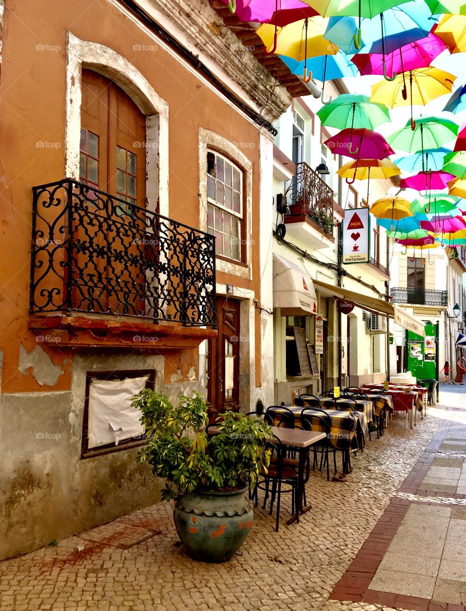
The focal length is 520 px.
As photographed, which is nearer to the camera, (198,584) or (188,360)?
(198,584)

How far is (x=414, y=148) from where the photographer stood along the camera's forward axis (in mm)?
11102

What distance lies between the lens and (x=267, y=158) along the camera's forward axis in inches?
384

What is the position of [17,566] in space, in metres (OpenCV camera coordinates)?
(-1.73, 2.09, 4.18)

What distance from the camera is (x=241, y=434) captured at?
14.5 feet

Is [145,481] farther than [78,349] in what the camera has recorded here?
Yes

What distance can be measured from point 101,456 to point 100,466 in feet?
0.32

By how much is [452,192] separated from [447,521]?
8.87 m

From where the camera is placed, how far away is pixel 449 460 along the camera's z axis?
882 cm

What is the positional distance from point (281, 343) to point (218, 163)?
438 cm

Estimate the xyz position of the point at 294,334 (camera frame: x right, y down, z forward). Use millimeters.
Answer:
(1384, 657, 11773)

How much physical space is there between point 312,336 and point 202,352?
6386 millimetres

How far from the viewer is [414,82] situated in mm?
9062

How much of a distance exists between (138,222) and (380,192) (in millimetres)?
17182

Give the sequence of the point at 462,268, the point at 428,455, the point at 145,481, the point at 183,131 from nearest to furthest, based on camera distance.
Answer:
the point at 145,481, the point at 183,131, the point at 428,455, the point at 462,268

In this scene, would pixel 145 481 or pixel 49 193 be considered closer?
pixel 49 193

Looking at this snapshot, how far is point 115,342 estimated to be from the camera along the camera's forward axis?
515 cm

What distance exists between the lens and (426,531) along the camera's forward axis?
17.5 ft

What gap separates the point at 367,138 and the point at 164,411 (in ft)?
25.2

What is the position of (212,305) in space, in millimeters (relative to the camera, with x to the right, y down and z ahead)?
(-268, 6, 6773)

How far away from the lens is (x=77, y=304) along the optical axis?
5.26m

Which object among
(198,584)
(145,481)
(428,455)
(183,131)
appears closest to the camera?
(198,584)

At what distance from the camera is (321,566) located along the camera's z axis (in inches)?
176
